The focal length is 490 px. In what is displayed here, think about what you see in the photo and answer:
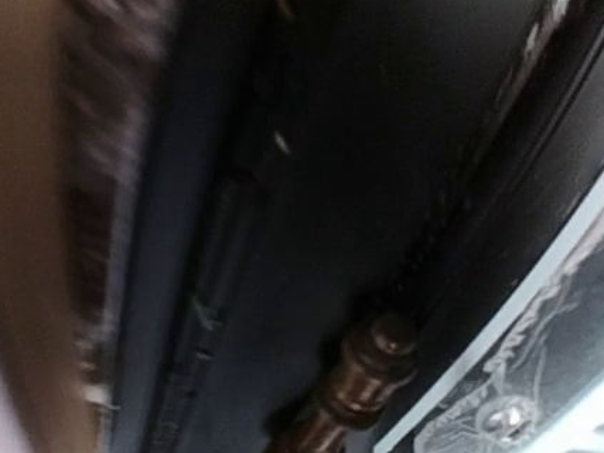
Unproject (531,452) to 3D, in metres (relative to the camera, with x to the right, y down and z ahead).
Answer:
(0.050, 0.048, 0.089)

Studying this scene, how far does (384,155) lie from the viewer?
60 mm

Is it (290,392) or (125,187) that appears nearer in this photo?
(125,187)

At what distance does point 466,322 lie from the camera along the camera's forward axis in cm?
7.2

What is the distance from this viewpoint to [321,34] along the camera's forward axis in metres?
0.053

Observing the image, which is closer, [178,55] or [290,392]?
[178,55]

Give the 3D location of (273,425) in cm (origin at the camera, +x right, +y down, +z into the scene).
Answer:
(-0.6, 4.2, 9.7)

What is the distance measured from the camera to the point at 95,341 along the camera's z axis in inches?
3.52

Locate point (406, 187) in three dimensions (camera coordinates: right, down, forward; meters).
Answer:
(0.014, -0.005, 0.062)

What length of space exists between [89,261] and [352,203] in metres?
0.045

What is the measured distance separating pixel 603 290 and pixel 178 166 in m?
0.065

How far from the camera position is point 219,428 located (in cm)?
10.0

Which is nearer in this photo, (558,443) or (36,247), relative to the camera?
(36,247)

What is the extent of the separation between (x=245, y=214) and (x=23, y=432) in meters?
0.056

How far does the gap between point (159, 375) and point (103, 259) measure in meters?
0.031

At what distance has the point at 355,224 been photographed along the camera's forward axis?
0.217ft

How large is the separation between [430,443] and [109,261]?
2.76 inches

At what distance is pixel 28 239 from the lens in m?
0.061

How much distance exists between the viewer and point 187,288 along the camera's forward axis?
0.256 feet

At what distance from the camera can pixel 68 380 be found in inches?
3.37

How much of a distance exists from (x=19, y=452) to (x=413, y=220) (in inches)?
3.22
